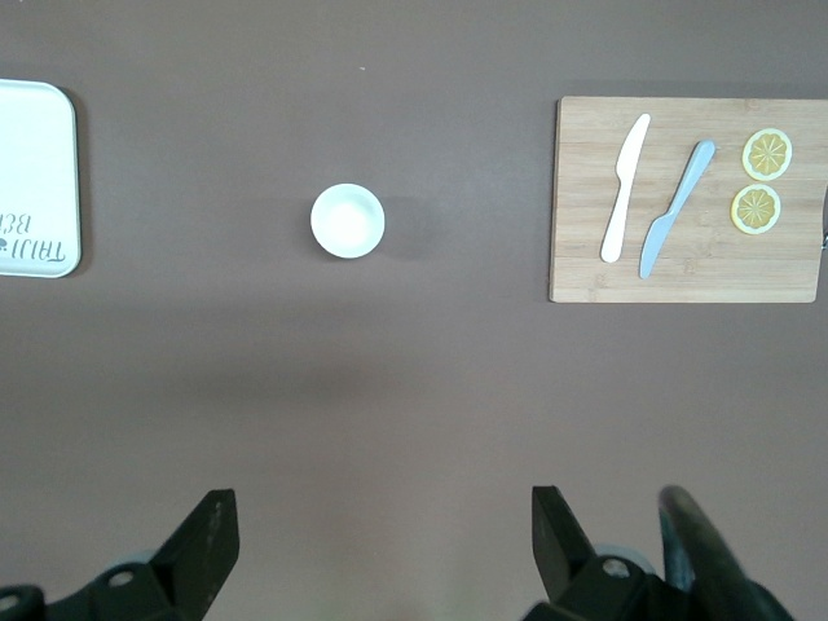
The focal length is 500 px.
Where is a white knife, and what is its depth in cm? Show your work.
Position in the image: (630, 152)
Opposite edges: (606, 262), (639, 116)
Span in pixels = sqrt((639 - 606)^2 + (262 - 116)^2) = 150 px
Actual span: about 17.0 cm
Depth = focal length * actual span / span in pixels = 500 * 17.0 / 150 = 56.7 cm
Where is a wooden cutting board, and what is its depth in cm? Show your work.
Position in the image: (712, 261)
Opposite edges: (688, 302), (690, 99)
Span in pixels = sqrt((690 - 688)^2 + (302 - 99)^2) = 203 px
Actual span: about 23.7 cm
Depth = focal length * actual span / span in pixels = 500 * 23.7 / 203 = 58.4 cm
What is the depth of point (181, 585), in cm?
11.5
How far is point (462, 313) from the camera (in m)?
0.615
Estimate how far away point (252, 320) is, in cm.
61.3
